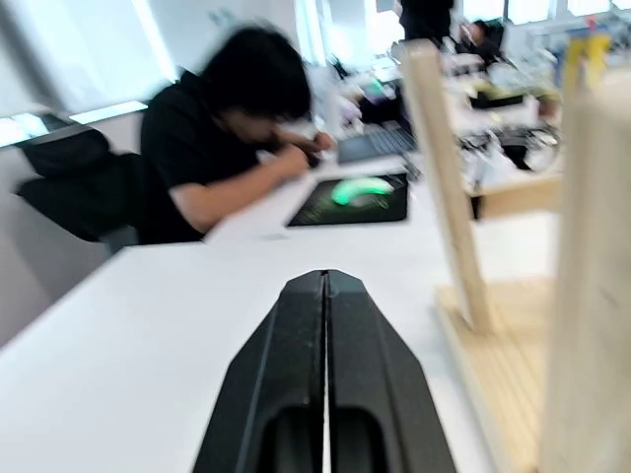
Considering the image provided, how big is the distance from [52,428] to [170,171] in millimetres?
539

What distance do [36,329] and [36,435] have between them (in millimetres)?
207

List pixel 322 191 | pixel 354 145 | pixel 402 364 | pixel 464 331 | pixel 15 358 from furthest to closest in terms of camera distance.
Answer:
pixel 354 145 → pixel 322 191 → pixel 15 358 → pixel 464 331 → pixel 402 364

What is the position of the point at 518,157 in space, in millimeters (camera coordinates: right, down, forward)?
(414, -215, 632)

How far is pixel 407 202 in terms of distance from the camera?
579mm

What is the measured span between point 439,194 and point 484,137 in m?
0.732

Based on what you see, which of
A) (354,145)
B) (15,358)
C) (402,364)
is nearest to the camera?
(402,364)

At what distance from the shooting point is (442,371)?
0.865 ft

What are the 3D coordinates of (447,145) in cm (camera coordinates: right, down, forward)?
(7.2, -6.5, 17.1)

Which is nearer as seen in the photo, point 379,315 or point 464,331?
point 379,315

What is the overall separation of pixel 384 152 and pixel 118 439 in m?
0.849

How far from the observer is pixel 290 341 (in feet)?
0.212

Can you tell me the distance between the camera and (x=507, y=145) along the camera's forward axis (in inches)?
25.98

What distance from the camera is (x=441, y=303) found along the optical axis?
309 millimetres

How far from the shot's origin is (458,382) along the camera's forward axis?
0.253 m

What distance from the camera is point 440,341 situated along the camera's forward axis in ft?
0.955

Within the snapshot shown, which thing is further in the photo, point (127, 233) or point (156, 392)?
point (127, 233)

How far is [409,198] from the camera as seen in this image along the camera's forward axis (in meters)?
0.592

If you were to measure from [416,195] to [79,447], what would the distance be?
1.989ft

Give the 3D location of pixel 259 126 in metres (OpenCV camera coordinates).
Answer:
(-0.161, -0.344, 0.776)

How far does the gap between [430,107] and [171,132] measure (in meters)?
0.702

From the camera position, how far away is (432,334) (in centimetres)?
30.0

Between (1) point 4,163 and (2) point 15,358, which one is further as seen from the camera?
(1) point 4,163
